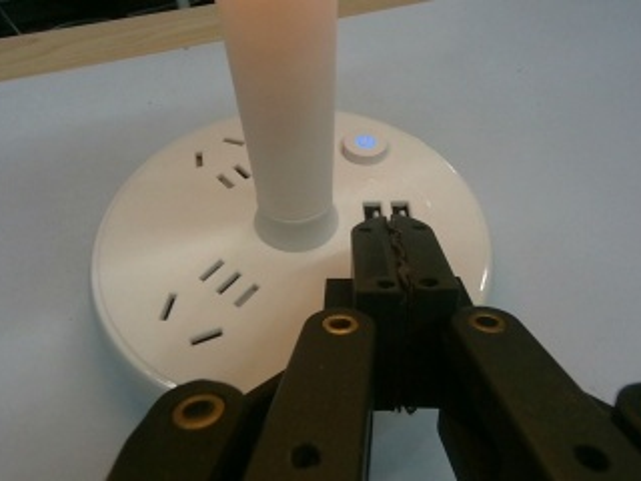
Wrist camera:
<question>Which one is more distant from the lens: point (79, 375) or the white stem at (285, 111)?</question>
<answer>Point (79, 375)</answer>
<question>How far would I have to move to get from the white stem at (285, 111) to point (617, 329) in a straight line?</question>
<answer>0.127 meters</answer>
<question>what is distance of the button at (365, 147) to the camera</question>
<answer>0.145 meters</answer>
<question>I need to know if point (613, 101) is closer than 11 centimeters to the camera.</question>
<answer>No</answer>
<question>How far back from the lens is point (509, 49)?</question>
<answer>0.248 meters</answer>
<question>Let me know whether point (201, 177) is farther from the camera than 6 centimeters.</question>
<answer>Yes</answer>
